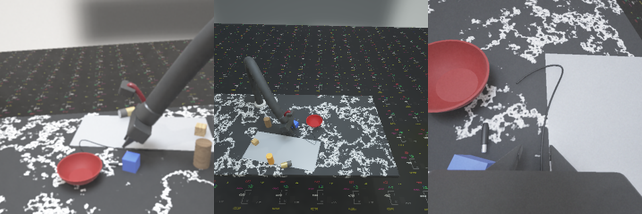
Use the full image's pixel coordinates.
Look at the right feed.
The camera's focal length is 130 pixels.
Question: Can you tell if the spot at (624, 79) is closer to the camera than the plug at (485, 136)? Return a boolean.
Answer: false

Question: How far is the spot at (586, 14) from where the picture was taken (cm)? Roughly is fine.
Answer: The spot at (586, 14) is at a depth of 29 cm.

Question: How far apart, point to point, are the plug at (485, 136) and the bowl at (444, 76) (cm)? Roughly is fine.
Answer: The segment joining the plug at (485, 136) and the bowl at (444, 76) has a length of 13 cm.

